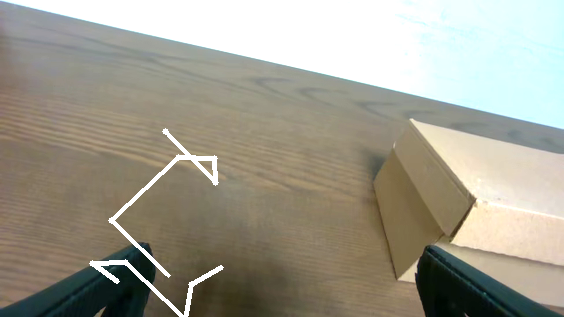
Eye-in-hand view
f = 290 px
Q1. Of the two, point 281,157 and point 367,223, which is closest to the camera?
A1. Should be point 367,223.

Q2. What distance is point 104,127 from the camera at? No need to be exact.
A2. 13 inches.

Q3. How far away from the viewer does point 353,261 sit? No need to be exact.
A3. It's about 11 inches away.

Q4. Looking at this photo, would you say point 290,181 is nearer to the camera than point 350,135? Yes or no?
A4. yes

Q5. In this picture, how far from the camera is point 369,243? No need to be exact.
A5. 12 inches from the camera.

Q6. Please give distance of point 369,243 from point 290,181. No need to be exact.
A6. Approximately 4 inches.

